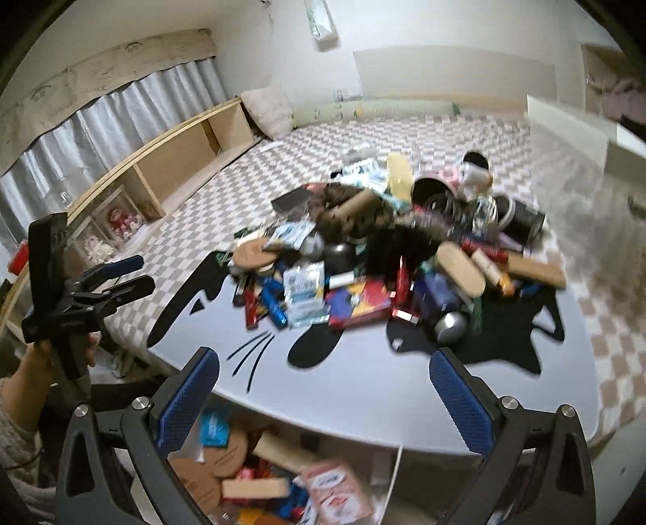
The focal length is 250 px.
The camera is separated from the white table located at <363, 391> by 27.3 cm.
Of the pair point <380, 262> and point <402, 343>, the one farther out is point <380, 262>.
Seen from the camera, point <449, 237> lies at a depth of 32.6 cm.
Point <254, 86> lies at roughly 119.6 cm from the camera.
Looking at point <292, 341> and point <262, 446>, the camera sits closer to point <262, 446>.
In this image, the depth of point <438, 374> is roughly 9.9 cm.
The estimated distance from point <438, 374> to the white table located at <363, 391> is 19.7 cm.
